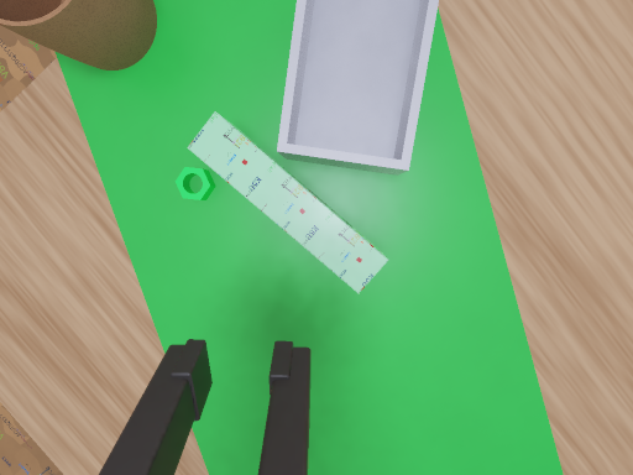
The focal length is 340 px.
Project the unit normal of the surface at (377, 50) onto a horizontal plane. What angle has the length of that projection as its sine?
0°
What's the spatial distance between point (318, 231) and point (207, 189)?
10.5 centimeters
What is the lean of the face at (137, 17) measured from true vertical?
5°
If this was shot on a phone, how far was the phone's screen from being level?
7°
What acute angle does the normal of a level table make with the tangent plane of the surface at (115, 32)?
4°
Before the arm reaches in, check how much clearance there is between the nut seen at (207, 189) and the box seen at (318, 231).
1.1 centimeters
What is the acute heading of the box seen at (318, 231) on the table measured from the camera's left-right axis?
40°
